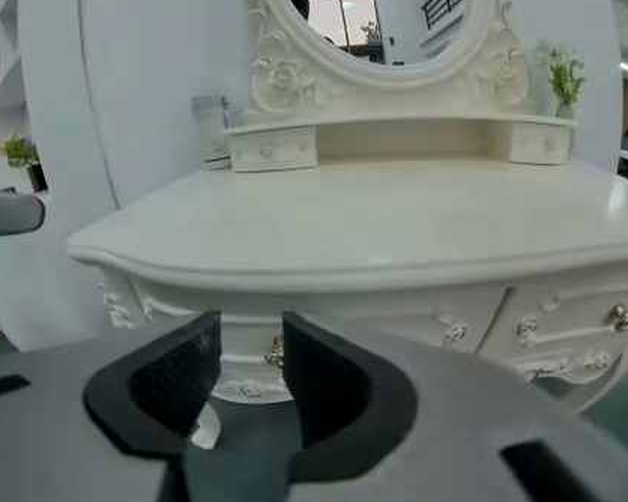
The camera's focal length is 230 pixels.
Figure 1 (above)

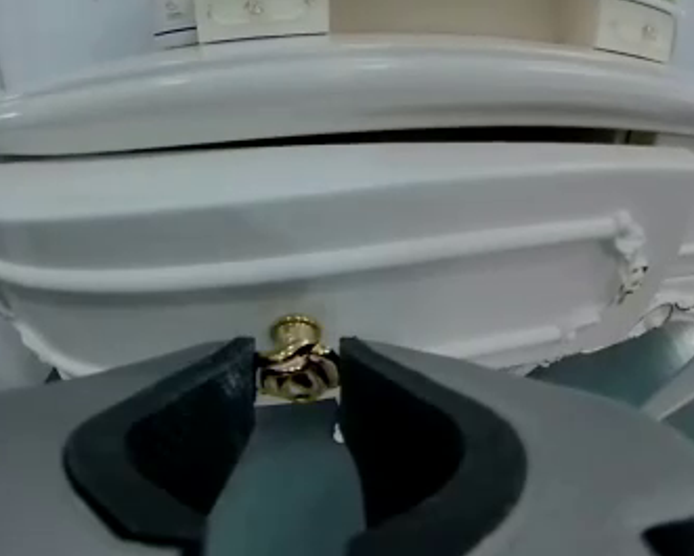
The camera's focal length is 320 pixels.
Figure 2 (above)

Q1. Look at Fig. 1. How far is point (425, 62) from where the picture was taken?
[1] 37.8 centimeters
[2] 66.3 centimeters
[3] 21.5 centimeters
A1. [1]

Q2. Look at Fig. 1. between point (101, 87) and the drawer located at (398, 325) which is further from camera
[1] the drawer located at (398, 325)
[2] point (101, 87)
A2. [2]

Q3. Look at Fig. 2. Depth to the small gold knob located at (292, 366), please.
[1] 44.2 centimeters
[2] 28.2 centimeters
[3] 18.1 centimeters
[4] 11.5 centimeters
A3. [4]

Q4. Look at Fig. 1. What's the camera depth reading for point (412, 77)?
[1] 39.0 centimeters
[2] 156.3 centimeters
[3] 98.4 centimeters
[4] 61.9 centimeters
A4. [1]

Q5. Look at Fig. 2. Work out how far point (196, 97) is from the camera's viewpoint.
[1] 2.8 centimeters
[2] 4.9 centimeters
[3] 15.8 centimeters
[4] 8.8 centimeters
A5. [4]

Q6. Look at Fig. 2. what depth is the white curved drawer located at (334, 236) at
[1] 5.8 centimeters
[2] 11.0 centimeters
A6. [2]

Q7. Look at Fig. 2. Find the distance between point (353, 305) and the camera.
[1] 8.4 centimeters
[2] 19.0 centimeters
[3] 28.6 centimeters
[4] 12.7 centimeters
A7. [4]

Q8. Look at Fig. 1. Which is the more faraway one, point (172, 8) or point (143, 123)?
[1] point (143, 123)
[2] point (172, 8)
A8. [1]

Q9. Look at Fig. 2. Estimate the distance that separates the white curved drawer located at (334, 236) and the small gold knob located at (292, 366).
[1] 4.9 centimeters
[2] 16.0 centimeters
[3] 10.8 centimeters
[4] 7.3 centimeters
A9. [1]

